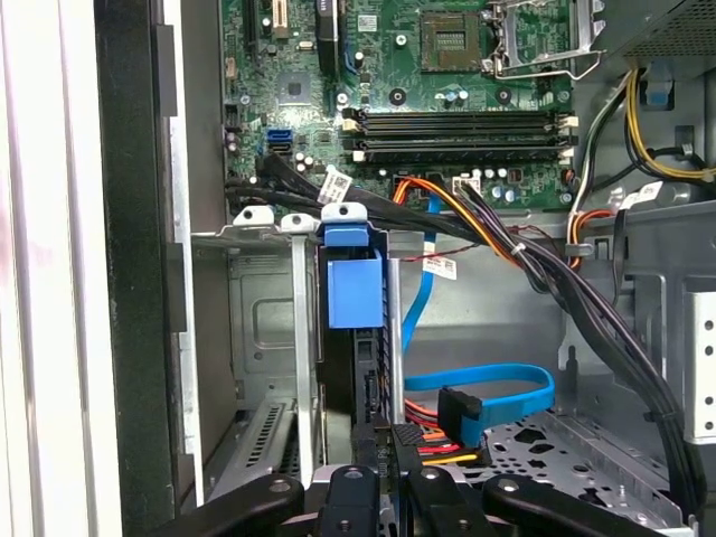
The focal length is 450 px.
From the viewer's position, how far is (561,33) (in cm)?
31.0

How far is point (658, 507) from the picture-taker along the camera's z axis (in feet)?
0.636

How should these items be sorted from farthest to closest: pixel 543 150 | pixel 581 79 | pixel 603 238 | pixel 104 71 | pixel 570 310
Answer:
pixel 581 79, pixel 543 150, pixel 603 238, pixel 570 310, pixel 104 71

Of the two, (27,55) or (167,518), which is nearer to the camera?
(167,518)

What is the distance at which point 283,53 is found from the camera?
12.01 inches

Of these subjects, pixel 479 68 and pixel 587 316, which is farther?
pixel 479 68

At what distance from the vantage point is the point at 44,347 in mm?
322

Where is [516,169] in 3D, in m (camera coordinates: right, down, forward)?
(0.112, -0.074, 0.308)

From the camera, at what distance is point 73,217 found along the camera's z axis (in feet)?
1.049

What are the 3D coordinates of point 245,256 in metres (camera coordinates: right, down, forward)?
(-0.080, -0.013, 0.320)

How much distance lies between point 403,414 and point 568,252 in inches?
7.32

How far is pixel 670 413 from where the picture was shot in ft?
0.660

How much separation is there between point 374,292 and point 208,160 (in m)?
0.151

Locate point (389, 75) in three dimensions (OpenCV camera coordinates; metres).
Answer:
(0.024, -0.140, 0.309)

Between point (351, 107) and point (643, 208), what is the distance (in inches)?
7.38

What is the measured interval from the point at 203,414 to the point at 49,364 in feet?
0.582

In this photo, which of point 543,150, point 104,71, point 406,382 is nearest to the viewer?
point 104,71

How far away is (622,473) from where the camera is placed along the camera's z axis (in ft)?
0.728

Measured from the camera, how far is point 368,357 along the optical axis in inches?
6.98

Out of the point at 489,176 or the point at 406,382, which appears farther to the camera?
the point at 489,176

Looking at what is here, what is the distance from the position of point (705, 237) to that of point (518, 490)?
0.578 feet

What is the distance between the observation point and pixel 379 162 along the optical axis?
302 mm

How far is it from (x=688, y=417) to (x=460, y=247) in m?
0.145
